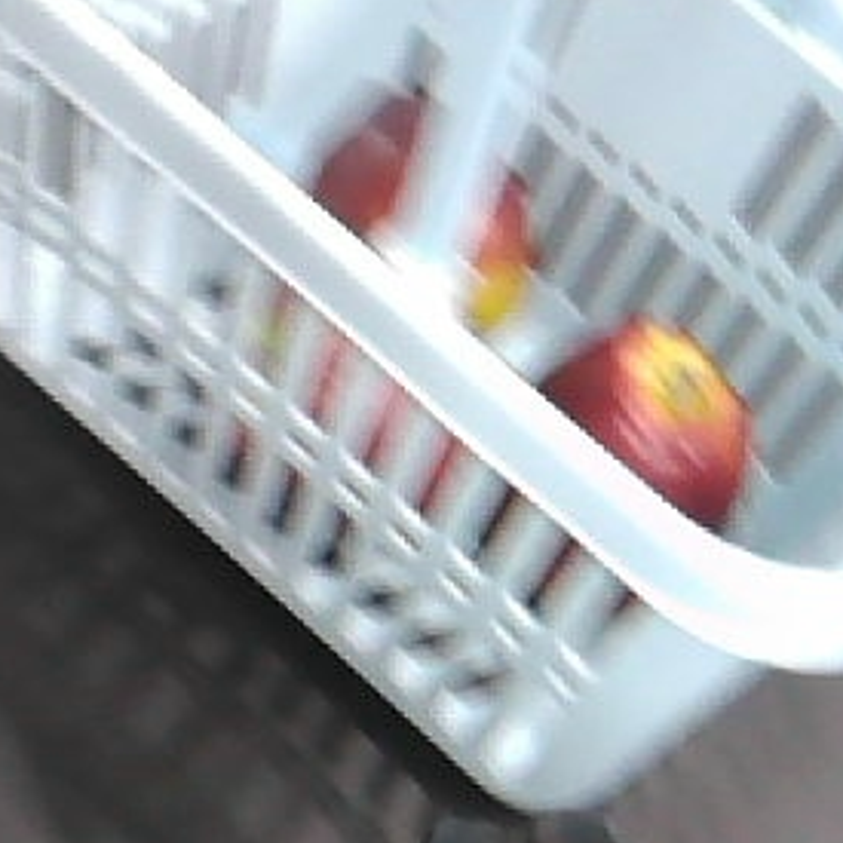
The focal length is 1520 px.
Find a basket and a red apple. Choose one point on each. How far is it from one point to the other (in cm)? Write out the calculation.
Basket: pixel (755, 164), depth ≈ 44.2 cm
Red apple: pixel (648, 393), depth ≈ 40.0 cm
Difference across the image ≈ 7.8 cm
Depth difference = 44.2 − 40.0 = 4.2 cm
Distance = √(difference across the image² + depth difference²) = √(7.8² + 4.2²) = 8.9 cm
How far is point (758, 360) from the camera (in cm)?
46.9
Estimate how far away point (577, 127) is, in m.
0.466
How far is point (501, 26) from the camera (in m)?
0.258
